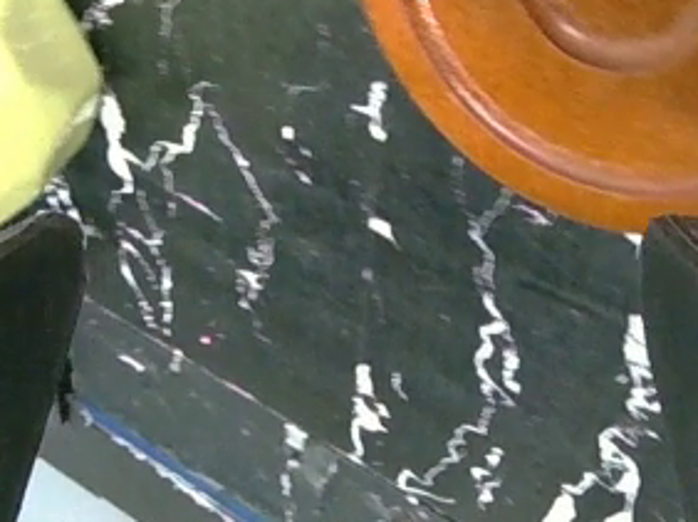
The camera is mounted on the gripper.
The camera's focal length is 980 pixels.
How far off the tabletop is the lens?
The camera is at 164 mm.
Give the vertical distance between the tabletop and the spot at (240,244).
Its height is 0 mm.
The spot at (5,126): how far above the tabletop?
It's 43 mm up.
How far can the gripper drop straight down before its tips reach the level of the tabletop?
I'd estimate 68 mm.
